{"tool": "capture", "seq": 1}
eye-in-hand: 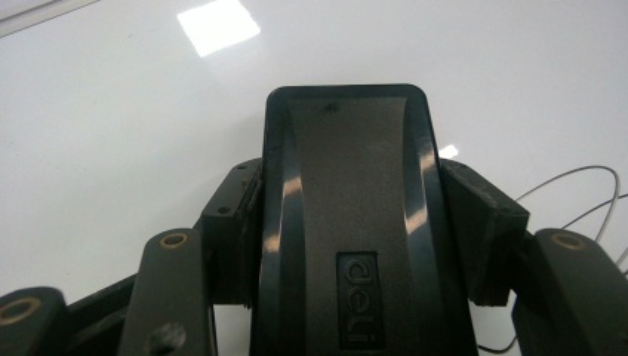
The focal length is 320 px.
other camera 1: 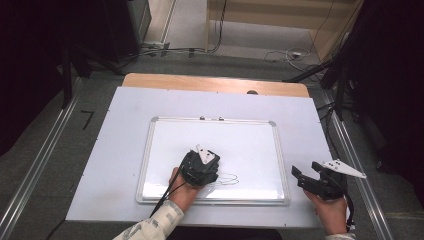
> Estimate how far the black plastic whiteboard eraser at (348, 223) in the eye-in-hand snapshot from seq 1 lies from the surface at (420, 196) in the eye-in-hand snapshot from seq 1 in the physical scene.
Approximately 2 cm
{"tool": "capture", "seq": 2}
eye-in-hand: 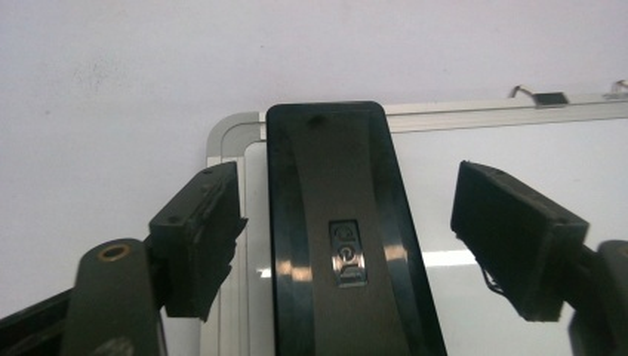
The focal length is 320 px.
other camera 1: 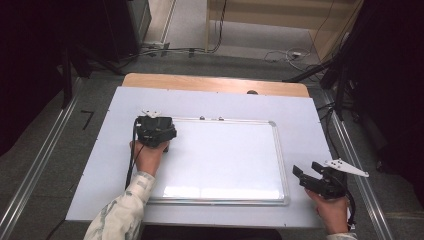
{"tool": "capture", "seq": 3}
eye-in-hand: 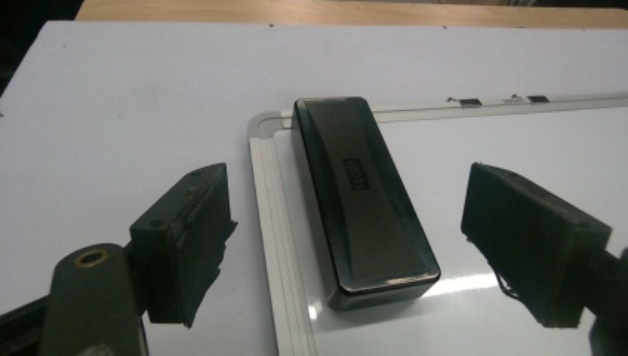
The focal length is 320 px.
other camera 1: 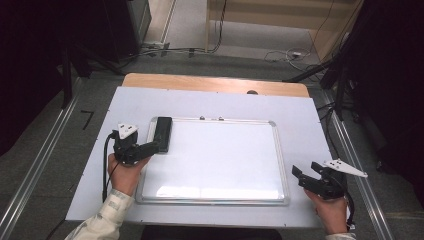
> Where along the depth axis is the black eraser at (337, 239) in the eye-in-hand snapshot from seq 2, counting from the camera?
Approximately 11 cm
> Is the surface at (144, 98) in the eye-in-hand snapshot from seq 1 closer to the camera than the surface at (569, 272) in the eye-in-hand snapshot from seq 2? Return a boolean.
False
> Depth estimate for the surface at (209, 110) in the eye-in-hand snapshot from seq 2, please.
Approximately 18 cm
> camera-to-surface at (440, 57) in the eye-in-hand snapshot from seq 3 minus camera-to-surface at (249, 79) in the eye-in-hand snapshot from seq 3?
Approximately 6 cm
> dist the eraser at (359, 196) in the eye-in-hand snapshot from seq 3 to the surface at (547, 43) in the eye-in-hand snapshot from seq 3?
Approximately 38 cm
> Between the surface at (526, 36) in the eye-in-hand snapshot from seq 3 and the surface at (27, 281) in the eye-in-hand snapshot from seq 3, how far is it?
Approximately 52 cm
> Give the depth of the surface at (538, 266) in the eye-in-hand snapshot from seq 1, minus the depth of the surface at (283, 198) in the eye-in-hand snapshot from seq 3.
-13 cm
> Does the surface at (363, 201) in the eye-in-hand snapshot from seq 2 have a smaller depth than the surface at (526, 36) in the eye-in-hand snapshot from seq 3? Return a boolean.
True
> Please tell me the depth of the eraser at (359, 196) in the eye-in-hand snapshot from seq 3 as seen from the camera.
Approximately 16 cm
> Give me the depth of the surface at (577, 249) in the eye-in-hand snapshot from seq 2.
Approximately 6 cm
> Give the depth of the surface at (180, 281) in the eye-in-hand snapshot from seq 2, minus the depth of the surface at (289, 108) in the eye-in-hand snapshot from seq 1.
-2 cm
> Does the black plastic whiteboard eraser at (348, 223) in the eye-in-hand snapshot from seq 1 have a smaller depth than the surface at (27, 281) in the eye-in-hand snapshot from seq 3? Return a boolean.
True
